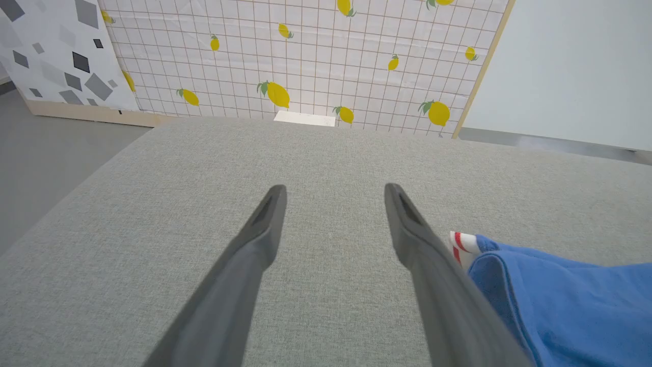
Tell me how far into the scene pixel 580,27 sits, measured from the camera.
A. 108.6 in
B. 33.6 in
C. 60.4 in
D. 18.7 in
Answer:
B
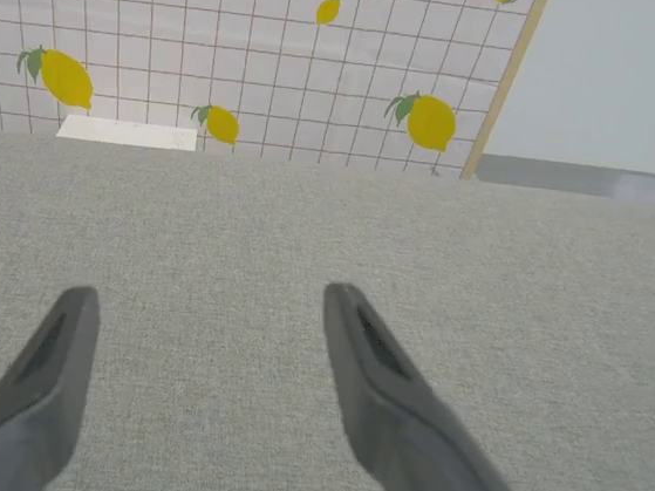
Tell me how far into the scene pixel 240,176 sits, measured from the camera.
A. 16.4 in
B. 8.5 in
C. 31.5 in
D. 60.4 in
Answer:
A
